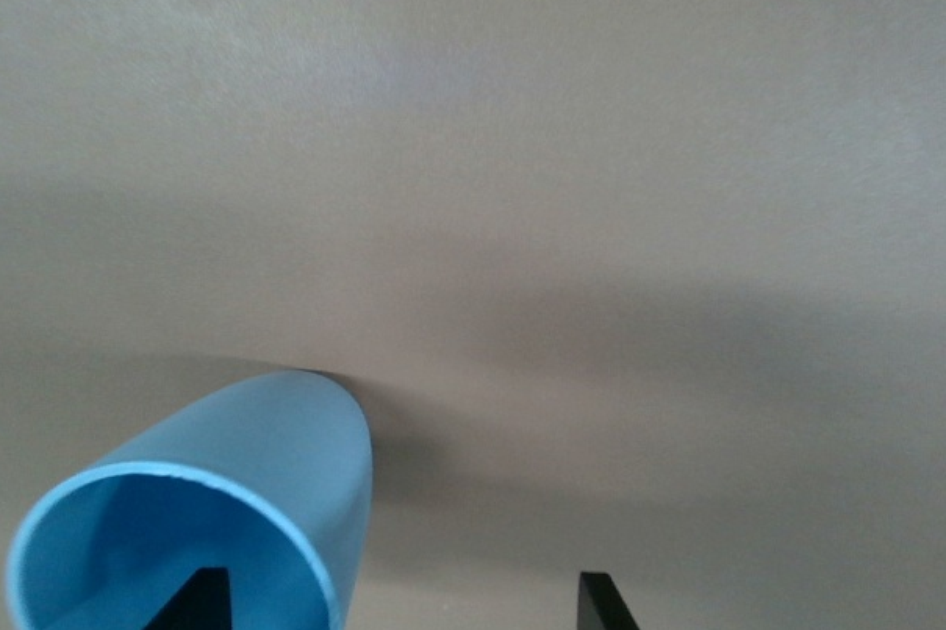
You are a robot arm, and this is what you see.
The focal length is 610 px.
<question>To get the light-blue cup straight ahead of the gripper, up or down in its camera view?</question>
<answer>Looks like up.</answer>
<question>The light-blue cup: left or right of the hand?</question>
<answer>Left!</answer>
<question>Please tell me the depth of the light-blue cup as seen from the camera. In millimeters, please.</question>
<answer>About 134 mm from the camera.</answer>
